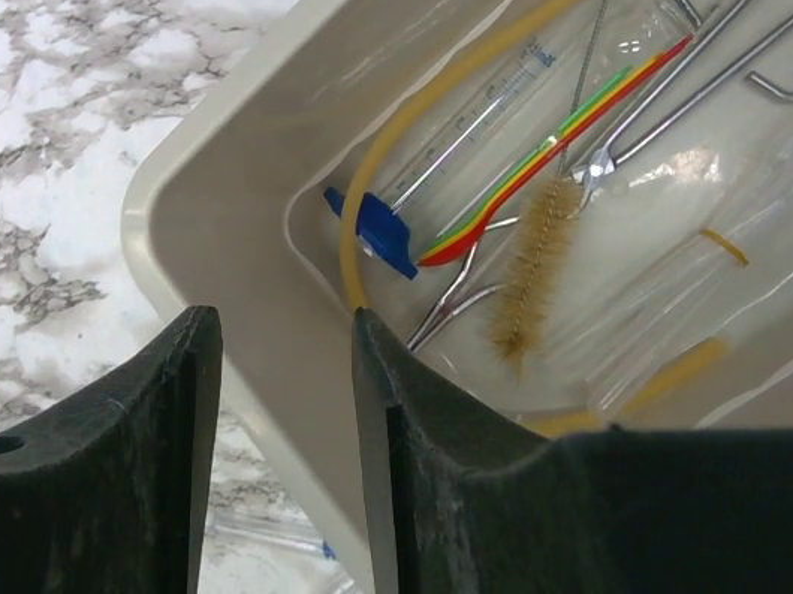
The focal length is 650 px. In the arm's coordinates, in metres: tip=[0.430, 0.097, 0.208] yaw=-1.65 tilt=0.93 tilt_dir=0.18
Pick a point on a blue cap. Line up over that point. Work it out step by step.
Blue cap: pixel (380, 226)
Spot straight below the gripper: (413, 281)
Error right in the image ~ -0.012 m
Error up in the image ~ 0.025 m
Image right, in the arm's axes = (cos(yaw), sin(yaw)) = (cos(-1.65), sin(-1.65)) = (-0.079, -0.997)
Image up, in the arm's axes = (-sin(yaw), cos(yaw)) = (0.997, -0.079)
Move = error right * image right + error up * image up = -0.012 * (-0.079, -0.997) + 0.025 * (0.997, -0.079) = (0.026, 0.010) m
Target = tip + move = (0.430, 0.097) + (0.026, 0.010) = (0.456, 0.107) m
Distance to move = sqrt(0.026**2 + 0.010**2) = 0.028 m
Lined up before the move (within 0.02 m)? 0.028 >= 0.02, so no
